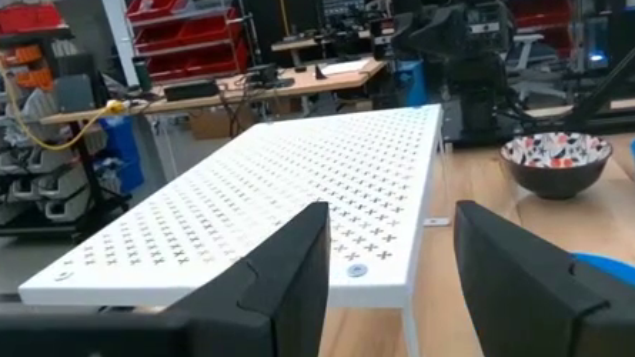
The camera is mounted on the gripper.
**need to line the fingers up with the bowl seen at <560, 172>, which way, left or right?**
right

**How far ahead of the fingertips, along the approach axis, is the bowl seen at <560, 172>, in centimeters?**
35.4 cm

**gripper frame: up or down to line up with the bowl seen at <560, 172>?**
down

